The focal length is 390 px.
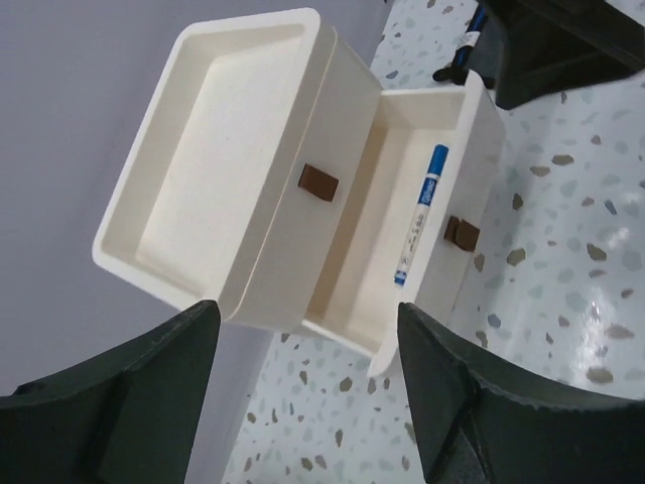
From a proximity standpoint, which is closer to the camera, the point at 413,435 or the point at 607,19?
the point at 607,19

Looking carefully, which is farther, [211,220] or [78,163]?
[78,163]

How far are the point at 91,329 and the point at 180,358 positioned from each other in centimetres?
39.8

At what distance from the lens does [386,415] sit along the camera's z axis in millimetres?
448

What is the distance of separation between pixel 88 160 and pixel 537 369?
19.34 inches

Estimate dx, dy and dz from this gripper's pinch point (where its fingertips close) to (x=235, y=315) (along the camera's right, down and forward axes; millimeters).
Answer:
(-66, 31, 161)

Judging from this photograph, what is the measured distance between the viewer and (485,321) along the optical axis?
411mm

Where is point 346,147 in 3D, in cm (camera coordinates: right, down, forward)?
(1.6, -8.9, 35.8)

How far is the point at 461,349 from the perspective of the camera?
3.79 inches

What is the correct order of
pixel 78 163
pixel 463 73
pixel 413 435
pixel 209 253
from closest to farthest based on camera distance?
pixel 209 253, pixel 78 163, pixel 413 435, pixel 463 73

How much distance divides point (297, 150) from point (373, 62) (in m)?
0.395

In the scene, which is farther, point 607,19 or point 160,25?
point 160,25

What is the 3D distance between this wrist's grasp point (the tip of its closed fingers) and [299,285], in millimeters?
204

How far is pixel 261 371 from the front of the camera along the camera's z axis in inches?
23.15

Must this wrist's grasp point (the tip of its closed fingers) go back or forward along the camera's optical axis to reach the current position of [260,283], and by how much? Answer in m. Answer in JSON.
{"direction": "forward", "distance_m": 0.170}

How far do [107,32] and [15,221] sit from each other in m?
0.206

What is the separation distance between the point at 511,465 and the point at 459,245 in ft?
0.910

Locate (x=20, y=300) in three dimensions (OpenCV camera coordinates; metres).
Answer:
(-0.302, 0.055, 0.381)

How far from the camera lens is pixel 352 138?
1.190 ft

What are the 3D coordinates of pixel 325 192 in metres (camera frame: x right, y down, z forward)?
(-0.003, -0.046, 0.339)

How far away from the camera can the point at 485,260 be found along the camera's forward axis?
0.430 metres

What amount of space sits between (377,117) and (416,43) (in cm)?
23.2

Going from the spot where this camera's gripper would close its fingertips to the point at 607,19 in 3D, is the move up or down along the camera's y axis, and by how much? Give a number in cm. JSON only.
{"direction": "up", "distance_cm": 11.6}

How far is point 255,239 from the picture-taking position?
0.307 meters

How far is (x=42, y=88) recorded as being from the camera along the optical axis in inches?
14.28

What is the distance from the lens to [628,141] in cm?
37.7

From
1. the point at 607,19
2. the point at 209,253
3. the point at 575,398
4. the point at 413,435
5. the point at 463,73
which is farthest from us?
the point at 463,73
